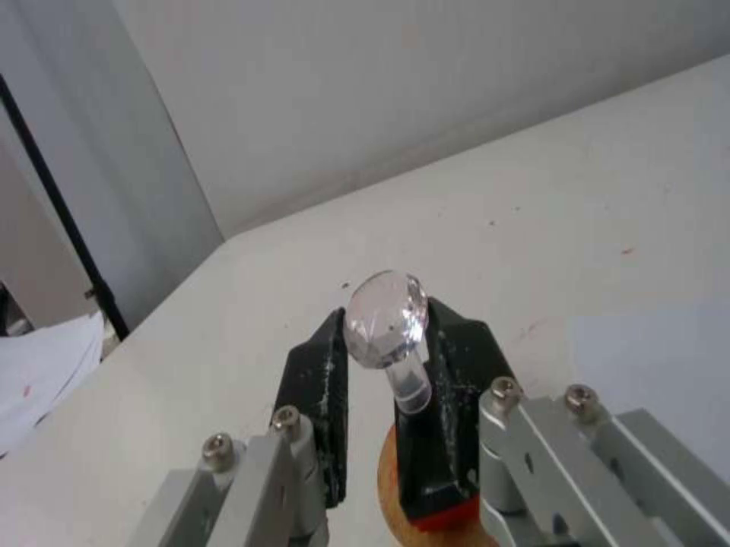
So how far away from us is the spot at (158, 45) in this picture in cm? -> 55.7 cm
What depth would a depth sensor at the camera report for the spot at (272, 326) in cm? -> 32.0 cm
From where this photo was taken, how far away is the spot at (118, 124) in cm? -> 63.8 cm
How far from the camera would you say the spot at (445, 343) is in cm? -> 10.3 cm
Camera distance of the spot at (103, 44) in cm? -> 58.3 cm
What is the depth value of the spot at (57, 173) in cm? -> 72.0 cm
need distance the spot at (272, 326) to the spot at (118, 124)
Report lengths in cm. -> 52.7 cm
